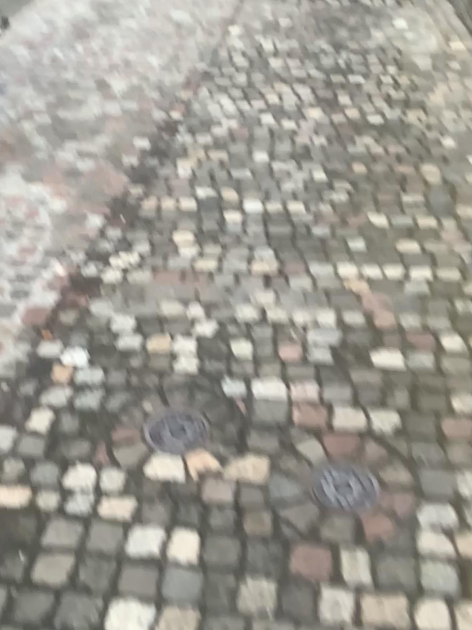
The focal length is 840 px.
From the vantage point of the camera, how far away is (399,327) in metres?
2.79

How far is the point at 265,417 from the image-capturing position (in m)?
2.47

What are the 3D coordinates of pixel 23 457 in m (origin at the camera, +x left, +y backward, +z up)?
(0.57, -2.29, -0.38)

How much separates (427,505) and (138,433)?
0.79 m

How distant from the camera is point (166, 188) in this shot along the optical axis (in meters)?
3.65

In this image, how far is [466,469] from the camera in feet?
7.46

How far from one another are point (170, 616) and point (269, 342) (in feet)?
3.47

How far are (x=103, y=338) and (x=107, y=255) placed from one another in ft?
1.71

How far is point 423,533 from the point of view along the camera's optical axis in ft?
6.88

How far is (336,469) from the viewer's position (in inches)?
89.4

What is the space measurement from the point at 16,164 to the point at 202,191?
0.92m

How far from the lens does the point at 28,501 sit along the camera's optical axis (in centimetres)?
217

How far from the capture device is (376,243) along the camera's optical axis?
3.26m

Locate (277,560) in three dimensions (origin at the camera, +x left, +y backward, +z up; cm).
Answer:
(-9, -203, -57)

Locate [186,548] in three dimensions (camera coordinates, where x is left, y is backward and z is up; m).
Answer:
(0.12, -2.03, -0.54)

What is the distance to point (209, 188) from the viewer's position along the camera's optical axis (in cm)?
365
